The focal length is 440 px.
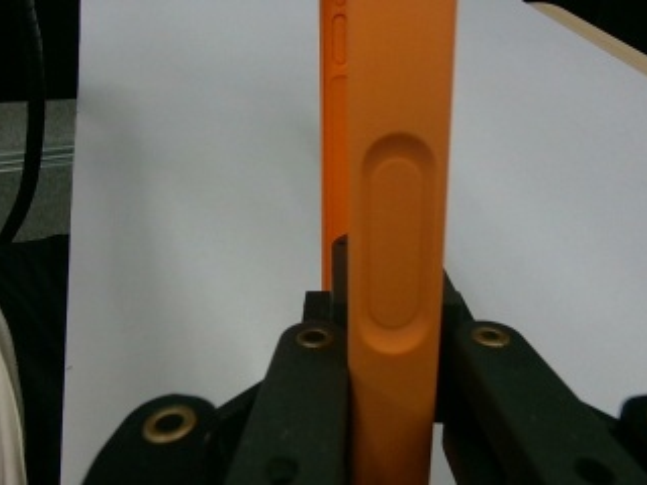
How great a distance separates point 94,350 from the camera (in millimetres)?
187

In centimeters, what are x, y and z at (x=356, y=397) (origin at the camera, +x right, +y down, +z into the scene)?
(0.5, 2.3, 6.5)

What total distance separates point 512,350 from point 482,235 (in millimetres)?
190

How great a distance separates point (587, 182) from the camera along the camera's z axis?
0.286 m

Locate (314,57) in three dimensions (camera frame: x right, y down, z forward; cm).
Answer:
(-0.7, -16.2, 38.3)

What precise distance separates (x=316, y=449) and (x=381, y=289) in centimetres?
2.2

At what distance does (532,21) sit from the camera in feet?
1.579

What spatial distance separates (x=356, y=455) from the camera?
66 mm

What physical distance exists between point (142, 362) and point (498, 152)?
257 mm

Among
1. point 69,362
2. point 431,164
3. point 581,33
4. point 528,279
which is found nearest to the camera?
point 431,164

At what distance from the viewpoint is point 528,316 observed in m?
0.210

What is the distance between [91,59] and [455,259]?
1.062 ft

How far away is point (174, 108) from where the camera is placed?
315 millimetres

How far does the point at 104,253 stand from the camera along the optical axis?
0.223m

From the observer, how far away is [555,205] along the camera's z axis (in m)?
0.267

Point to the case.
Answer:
(399, 152)

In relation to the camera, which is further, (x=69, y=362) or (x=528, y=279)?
(x=528, y=279)

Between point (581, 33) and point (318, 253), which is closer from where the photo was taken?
point (318, 253)
